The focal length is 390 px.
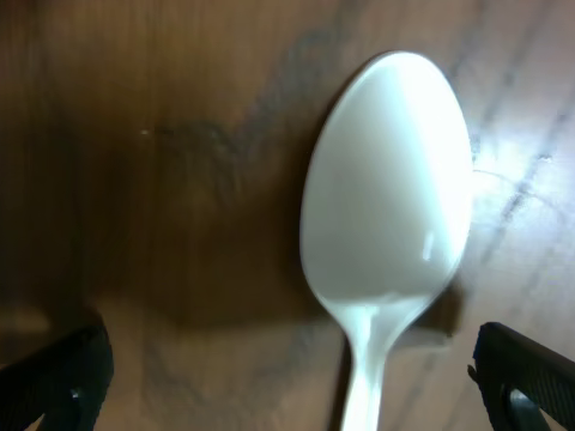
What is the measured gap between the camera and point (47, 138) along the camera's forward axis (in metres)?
0.078

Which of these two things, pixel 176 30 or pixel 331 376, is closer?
pixel 176 30

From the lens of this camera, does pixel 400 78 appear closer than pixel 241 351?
Yes

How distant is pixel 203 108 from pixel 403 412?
0.335ft

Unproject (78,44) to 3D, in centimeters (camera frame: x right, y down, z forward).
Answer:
(-3.9, -3.2, 7.2)

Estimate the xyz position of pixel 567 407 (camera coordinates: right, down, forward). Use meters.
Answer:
(0.048, 0.033, 0.066)

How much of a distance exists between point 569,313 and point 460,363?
32mm

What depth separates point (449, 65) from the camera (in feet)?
0.255

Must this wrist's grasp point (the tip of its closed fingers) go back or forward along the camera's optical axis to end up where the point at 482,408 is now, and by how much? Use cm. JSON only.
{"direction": "forward", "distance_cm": 2.2}

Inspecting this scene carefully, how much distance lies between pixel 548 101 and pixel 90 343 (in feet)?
0.370

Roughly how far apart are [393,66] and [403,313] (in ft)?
0.194

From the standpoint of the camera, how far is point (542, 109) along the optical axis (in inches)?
3.24

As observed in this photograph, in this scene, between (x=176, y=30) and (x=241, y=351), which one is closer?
(x=176, y=30)

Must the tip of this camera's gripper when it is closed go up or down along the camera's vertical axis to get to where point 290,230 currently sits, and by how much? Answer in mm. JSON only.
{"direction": "up", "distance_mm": 31}

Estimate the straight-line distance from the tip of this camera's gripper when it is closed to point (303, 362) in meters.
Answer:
0.012

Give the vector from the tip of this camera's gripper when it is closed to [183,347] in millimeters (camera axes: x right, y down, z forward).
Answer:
(-26, 0, 5)

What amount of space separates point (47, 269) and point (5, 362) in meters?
0.031

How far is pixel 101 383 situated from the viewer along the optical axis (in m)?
0.091

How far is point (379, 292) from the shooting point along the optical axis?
0.094 metres

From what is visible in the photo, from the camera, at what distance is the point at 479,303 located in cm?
10.1

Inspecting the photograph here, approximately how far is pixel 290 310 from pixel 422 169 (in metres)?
0.046

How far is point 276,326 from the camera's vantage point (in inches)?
3.92

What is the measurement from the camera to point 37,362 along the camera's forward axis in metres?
0.071

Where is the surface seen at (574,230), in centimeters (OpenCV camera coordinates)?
(7.0, 0.4, 9.5)

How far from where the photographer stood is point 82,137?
0.256ft
